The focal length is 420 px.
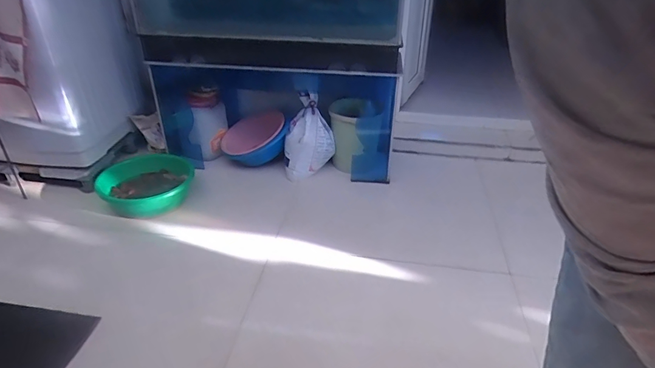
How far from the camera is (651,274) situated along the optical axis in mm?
299

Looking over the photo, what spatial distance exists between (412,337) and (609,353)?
75.0 centimetres

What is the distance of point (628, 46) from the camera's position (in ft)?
0.551

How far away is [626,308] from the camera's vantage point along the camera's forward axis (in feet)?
1.050

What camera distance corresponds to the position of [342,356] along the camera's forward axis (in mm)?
1119

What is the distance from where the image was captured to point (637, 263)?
29.8 cm

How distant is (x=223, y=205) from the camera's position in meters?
1.671

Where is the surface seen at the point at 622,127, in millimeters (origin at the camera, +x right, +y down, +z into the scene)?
(142, -27, 200)

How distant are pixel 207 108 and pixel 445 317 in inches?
50.36

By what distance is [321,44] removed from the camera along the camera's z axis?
1591mm

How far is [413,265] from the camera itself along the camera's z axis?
1.380 metres

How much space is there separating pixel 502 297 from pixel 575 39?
1217mm

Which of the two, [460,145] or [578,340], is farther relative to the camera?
[460,145]

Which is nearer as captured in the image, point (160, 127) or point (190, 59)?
point (190, 59)

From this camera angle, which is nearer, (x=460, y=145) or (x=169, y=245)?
(x=169, y=245)

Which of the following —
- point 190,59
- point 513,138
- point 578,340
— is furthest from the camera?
point 513,138

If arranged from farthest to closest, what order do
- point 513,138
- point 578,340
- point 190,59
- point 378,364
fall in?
point 513,138 > point 190,59 > point 378,364 > point 578,340

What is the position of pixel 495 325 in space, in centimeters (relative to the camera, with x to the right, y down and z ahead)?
(47.2, 39.7, 116.9)

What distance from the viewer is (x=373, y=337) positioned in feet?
3.794

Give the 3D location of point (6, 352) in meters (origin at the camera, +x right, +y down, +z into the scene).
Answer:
(-0.803, 0.421, 1.040)

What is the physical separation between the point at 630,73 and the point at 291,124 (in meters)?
1.691

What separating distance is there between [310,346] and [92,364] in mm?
565

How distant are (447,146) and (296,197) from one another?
86.3 centimetres
